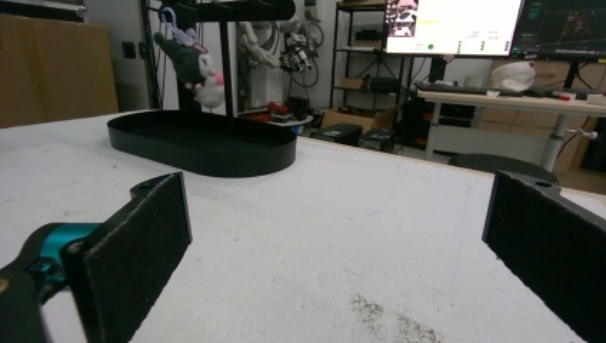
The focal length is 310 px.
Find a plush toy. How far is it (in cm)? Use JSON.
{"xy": [190, 57], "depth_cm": 44.3}
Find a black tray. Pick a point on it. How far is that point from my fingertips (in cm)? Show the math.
Where the fingertips would meet: at (327, 189), depth ≈ 11.2 cm
Black tray: at (173, 135), depth ≈ 50.2 cm
Forward = object depth - fingertip depth = 50.2 - 11.2 = 39.0 cm
Right of the fingertips ≈ -21.8 cm
Down from the fingertips ≈ -6.5 cm
Straight-line distance = √(forward² + right² + down²) = √(39.0² + (-21.8)² + (-6.5)²) = 45.1 cm
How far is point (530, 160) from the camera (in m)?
1.644
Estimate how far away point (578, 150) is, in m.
2.079
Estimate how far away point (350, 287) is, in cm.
19.3
